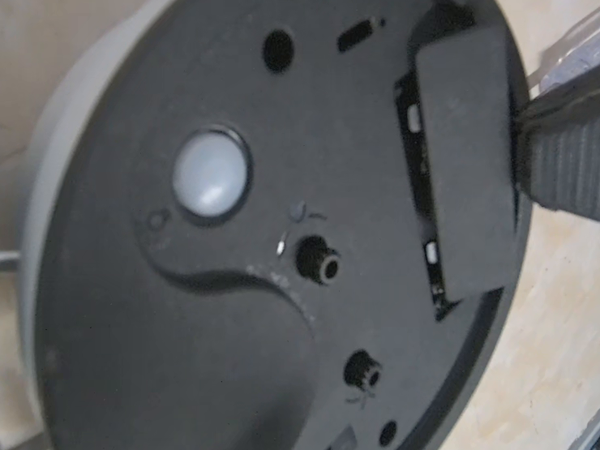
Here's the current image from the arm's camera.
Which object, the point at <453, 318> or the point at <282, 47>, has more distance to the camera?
the point at <453, 318>
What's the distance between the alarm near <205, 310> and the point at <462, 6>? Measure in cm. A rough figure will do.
7cm
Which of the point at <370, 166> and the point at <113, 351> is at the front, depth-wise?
the point at <113, 351>
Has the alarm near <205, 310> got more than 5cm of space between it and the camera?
yes
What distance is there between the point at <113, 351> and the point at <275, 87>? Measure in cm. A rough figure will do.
4cm
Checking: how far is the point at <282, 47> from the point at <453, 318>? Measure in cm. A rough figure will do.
7cm
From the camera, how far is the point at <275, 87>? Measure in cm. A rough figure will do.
8cm
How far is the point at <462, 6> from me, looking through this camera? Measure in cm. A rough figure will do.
10cm
